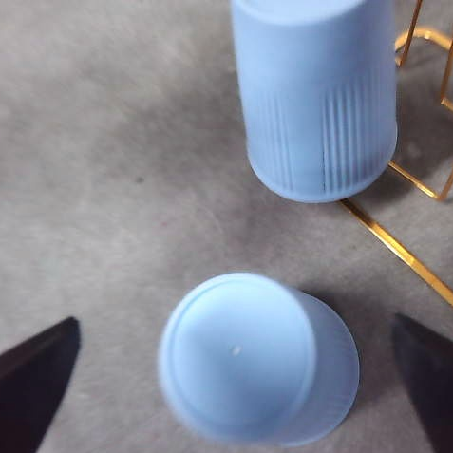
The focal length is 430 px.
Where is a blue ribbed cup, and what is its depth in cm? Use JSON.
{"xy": [315, 59], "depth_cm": 15.4}
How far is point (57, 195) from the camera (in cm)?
32.7
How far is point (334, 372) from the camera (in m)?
0.168
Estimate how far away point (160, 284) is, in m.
0.281
